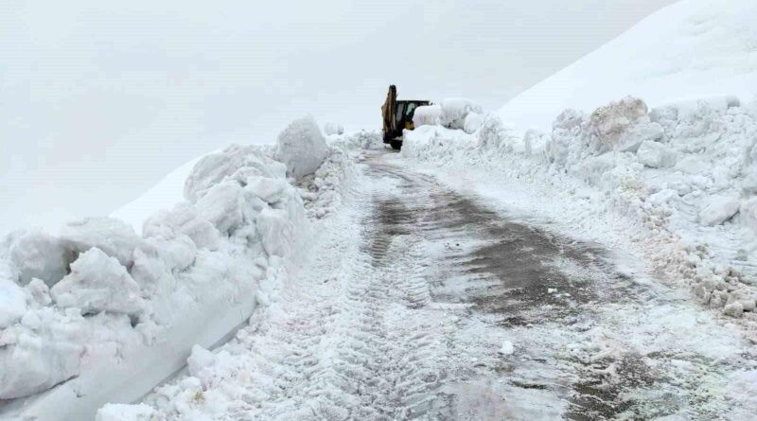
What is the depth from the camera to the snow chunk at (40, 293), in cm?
351.6
